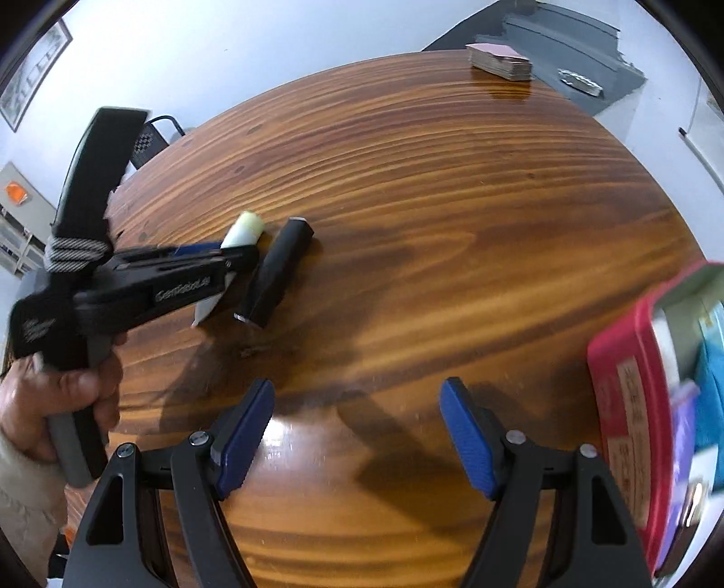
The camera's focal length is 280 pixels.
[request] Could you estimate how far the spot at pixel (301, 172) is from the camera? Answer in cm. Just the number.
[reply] 24.7
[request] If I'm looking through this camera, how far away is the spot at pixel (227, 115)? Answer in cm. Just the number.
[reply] 41.6
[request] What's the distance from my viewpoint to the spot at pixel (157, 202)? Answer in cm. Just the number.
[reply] 32.9
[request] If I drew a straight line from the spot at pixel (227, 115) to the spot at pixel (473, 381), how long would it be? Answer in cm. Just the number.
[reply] 60.6
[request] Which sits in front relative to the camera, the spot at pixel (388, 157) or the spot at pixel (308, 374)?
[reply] spot at pixel (308, 374)
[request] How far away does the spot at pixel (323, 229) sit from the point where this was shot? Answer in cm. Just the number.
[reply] 20.6
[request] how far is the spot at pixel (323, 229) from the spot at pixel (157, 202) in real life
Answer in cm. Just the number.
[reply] 32.8
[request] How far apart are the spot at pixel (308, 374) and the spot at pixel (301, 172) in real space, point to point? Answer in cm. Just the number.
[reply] 19.6
